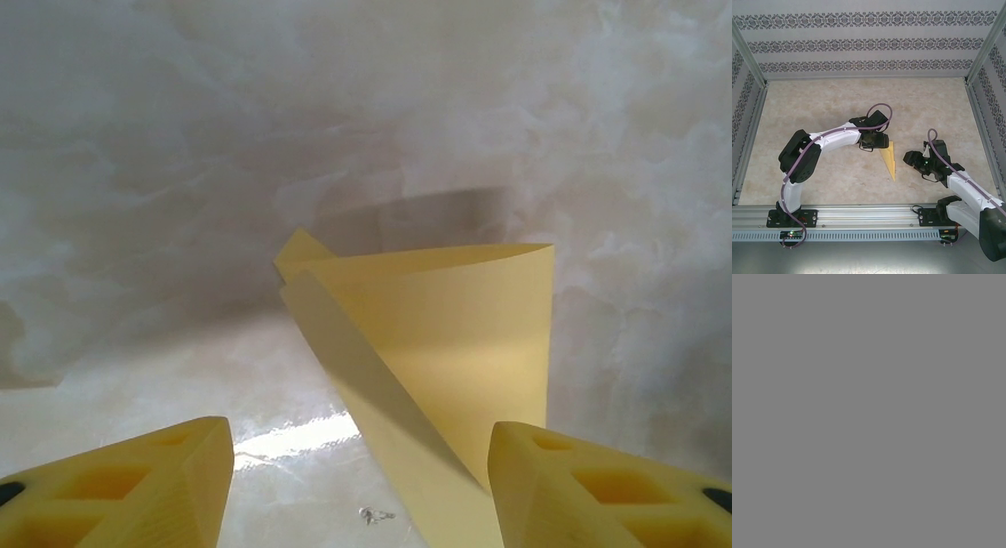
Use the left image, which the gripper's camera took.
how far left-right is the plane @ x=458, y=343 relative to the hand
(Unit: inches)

right 1 inch

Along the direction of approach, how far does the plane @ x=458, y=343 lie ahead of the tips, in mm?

approximately 32 millimeters

